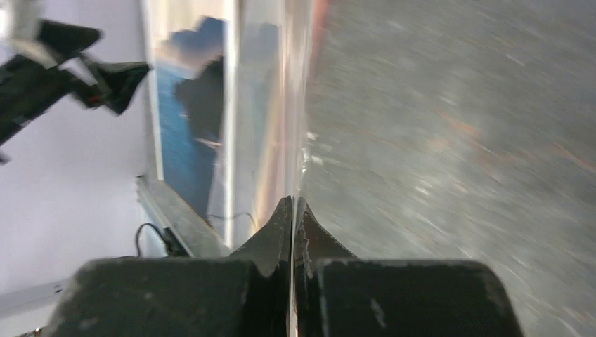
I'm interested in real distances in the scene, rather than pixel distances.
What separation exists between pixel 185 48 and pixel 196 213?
0.882ft

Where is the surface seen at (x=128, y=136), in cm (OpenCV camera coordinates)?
(-41.7, -8.2, 74.9)

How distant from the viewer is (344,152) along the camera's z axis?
26.0cm

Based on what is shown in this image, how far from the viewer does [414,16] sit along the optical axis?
194 millimetres

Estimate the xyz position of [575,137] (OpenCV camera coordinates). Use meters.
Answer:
(0.137, -0.016, 0.148)

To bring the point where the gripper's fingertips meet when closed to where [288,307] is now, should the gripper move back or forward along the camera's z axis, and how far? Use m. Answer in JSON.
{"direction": "back", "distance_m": 0.092}

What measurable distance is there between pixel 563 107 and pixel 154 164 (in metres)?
0.68

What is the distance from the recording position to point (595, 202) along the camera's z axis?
0.15 meters

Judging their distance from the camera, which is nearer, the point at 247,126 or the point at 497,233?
the point at 497,233

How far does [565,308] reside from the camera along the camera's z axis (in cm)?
16.5

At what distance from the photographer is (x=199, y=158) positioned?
1.555 feet

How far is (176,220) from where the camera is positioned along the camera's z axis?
0.63 m

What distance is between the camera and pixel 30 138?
62.4 cm

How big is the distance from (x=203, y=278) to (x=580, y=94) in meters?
0.19

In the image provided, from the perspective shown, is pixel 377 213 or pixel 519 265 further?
pixel 377 213

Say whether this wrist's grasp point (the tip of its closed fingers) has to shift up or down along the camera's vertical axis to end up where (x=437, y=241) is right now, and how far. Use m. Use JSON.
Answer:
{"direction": "down", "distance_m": 0.034}

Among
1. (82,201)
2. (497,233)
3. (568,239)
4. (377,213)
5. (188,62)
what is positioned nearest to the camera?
(568,239)

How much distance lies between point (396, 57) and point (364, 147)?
7.0 centimetres

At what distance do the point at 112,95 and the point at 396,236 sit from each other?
36.3 cm

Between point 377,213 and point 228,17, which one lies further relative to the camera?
point 228,17

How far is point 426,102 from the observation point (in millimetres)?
199

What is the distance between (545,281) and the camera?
0.17 m

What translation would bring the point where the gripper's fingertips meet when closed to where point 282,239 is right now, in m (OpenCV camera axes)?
(-0.002, 0.004, -0.058)

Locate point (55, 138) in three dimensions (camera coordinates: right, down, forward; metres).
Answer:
(-0.522, -0.067, 0.653)

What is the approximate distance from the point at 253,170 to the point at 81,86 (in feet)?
0.73

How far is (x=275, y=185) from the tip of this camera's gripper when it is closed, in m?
0.20

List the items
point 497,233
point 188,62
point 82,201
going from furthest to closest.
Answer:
point 82,201, point 188,62, point 497,233
